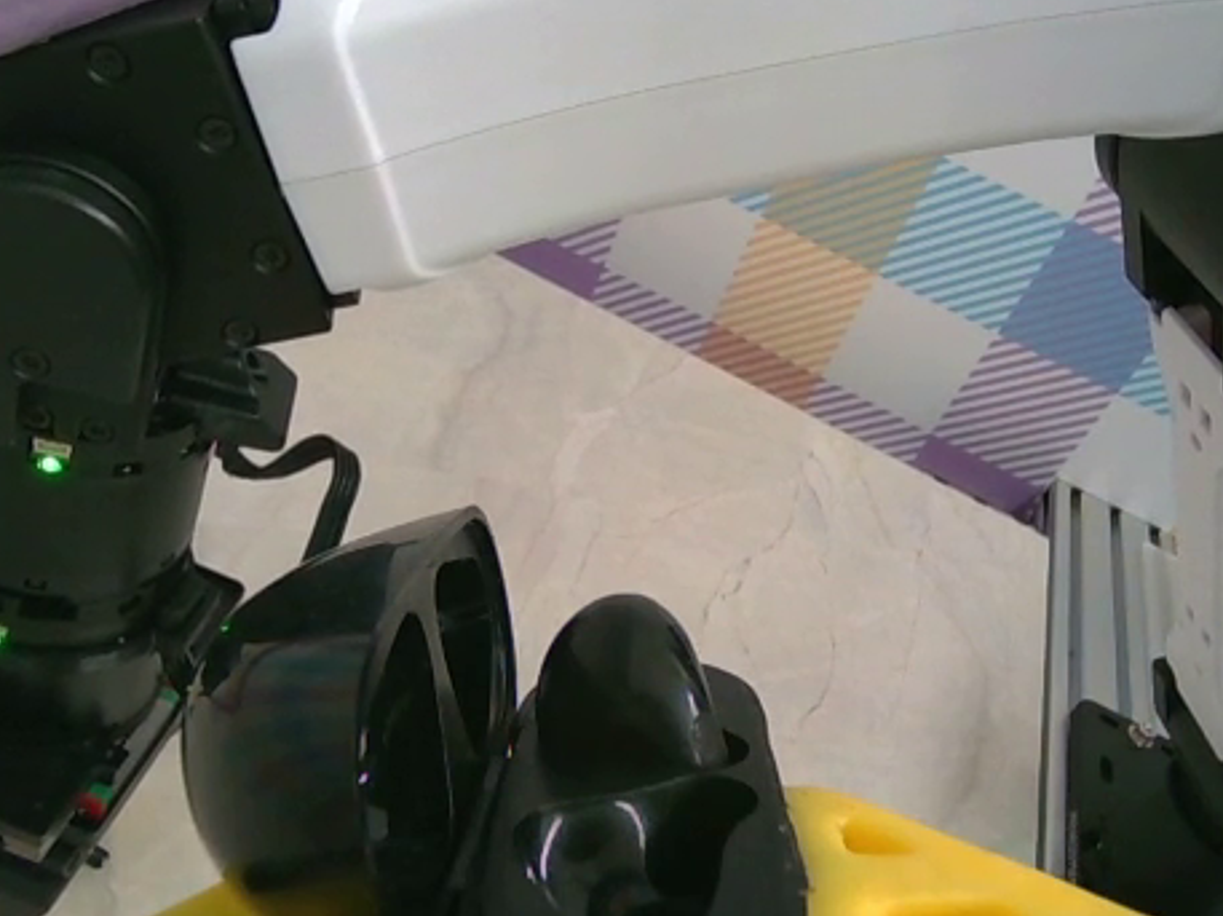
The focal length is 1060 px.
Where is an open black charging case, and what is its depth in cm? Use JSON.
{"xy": [643, 879], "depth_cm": 6.6}
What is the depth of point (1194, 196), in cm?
22.6
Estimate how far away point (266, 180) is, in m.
0.17
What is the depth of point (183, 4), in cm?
15.8
